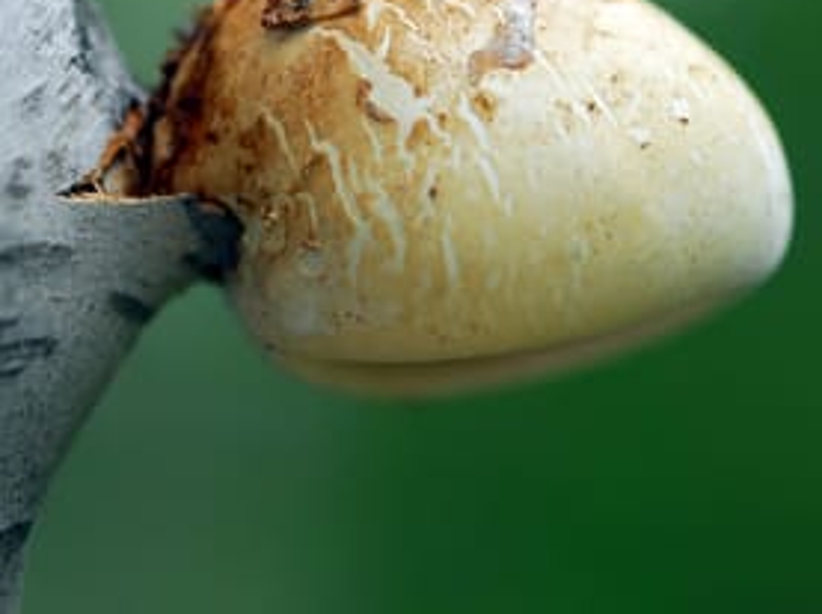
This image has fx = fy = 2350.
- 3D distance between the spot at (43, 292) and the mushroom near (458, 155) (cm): 4
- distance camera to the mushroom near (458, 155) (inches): 7
